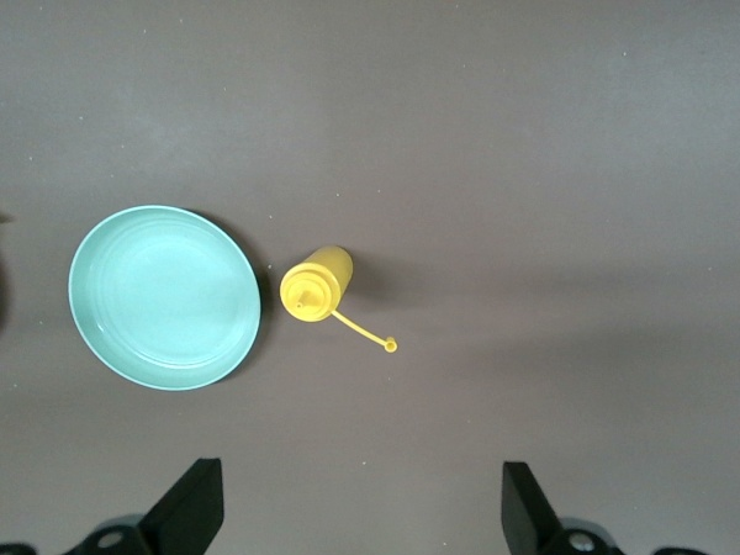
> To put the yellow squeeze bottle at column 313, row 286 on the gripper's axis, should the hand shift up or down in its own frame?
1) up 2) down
1)
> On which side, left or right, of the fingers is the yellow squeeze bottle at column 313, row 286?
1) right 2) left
2)
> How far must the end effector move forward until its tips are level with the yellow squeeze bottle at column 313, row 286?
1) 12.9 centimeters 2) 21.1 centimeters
2)
